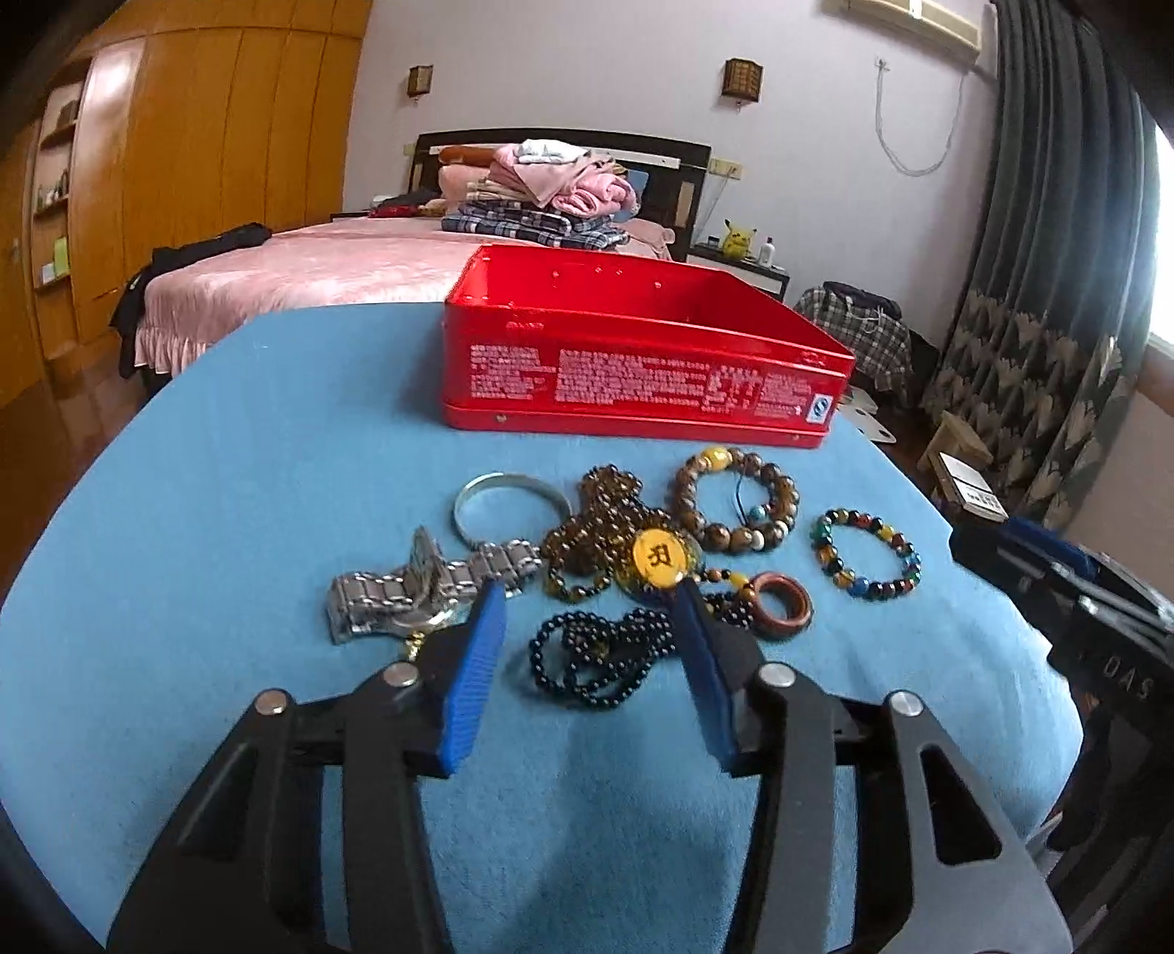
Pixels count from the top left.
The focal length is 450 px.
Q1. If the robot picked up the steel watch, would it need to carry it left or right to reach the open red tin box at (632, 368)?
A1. right

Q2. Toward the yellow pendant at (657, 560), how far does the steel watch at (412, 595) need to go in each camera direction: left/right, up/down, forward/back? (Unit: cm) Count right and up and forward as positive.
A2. [+8.2, +0.7, +3.2]

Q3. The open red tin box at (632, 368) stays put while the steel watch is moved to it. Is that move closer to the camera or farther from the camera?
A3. farther

